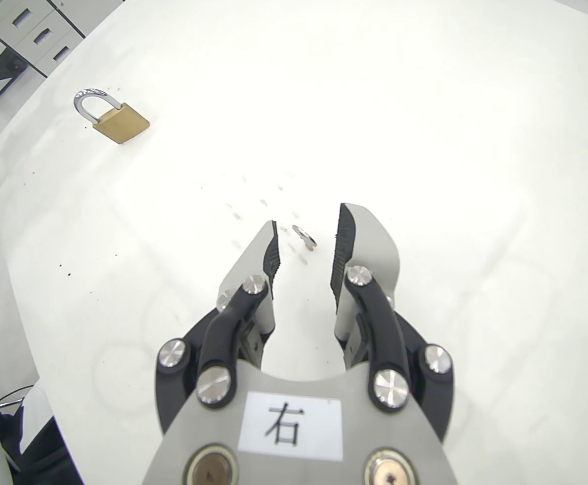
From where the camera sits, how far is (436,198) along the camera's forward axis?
0.493 feet

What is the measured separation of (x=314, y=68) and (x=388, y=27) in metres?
0.075

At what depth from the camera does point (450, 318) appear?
0.135 meters

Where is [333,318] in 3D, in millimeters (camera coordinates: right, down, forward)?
(26, 48, 153)

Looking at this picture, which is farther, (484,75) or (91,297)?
(91,297)

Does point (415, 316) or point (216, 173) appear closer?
point (415, 316)

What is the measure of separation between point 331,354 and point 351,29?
27.4 centimetres

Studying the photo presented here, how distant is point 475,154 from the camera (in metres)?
0.149

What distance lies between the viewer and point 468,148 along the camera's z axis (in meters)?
0.151

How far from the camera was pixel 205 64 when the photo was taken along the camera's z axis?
24.6cm

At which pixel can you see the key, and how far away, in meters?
[307, 237], 0.167 meters

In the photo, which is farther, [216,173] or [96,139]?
[96,139]

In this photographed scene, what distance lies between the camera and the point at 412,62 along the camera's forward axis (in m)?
0.176

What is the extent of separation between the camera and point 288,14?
0.751 feet

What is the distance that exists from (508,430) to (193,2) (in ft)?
1.738

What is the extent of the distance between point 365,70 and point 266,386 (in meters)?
0.229

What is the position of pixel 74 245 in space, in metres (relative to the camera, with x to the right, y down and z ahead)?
(-0.236, 0.004, 0.244)

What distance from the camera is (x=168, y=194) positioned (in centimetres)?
21.8
